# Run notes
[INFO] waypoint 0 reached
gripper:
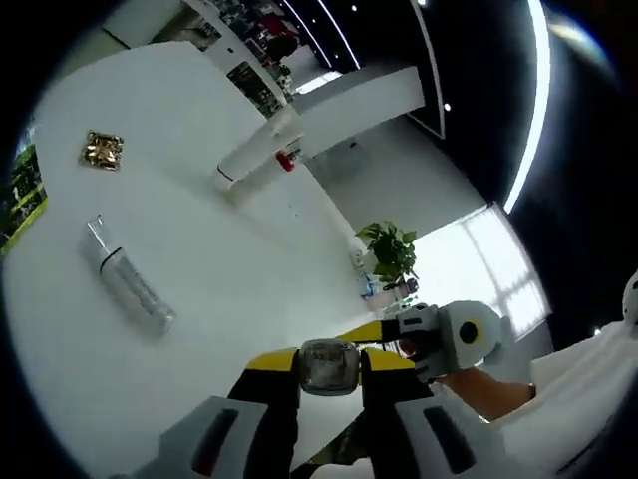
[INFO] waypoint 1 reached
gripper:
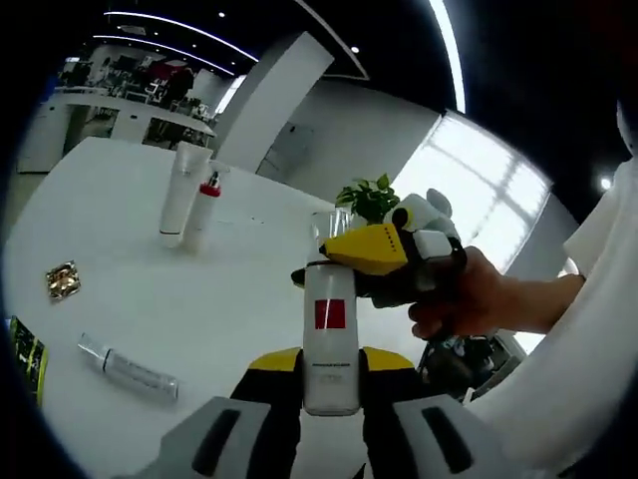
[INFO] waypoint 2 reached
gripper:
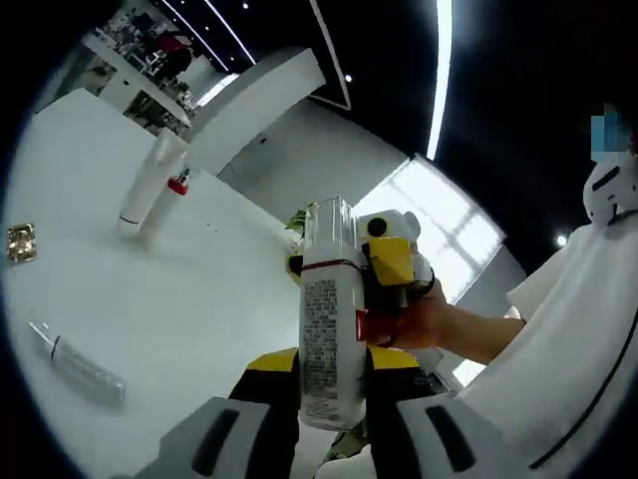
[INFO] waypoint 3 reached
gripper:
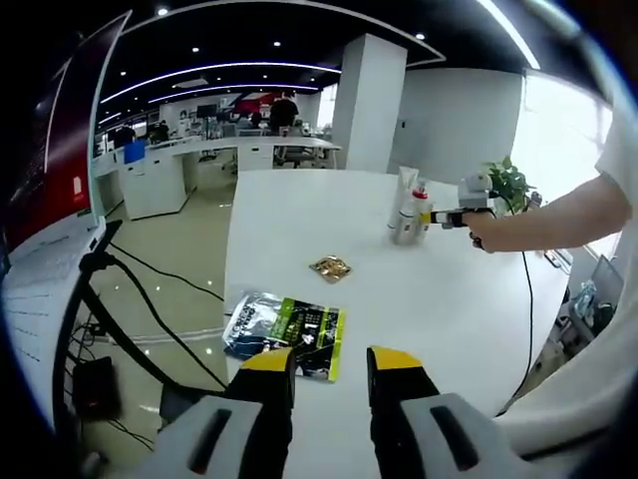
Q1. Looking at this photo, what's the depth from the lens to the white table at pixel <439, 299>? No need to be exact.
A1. 354 millimeters

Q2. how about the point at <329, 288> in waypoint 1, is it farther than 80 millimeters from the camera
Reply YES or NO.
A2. YES

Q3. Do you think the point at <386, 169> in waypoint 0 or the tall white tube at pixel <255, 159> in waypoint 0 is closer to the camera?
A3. the tall white tube at pixel <255, 159> in waypoint 0

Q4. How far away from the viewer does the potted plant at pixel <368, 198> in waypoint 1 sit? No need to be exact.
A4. 1029 millimeters

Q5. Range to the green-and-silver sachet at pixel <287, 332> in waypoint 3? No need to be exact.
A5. 267 millimeters

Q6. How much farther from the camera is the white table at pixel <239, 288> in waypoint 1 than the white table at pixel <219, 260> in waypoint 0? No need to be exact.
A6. 73 millimeters

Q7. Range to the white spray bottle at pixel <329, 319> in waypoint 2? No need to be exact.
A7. 96 millimeters

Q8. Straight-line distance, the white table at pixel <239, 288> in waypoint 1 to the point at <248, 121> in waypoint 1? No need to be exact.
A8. 2588 millimeters

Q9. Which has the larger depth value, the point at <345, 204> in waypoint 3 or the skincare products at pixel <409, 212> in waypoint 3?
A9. the point at <345, 204> in waypoint 3

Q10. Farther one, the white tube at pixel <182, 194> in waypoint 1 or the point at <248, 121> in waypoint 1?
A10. the point at <248, 121> in waypoint 1

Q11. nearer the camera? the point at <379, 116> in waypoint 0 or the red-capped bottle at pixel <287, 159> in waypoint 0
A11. the red-capped bottle at pixel <287, 159> in waypoint 0

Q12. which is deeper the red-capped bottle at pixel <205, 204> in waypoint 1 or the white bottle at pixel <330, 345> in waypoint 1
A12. the red-capped bottle

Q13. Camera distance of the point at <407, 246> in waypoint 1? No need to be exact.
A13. 139 millimeters

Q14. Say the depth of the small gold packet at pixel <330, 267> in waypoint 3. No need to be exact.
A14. 399 millimeters

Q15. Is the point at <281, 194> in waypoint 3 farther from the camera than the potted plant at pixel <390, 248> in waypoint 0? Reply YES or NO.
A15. NO

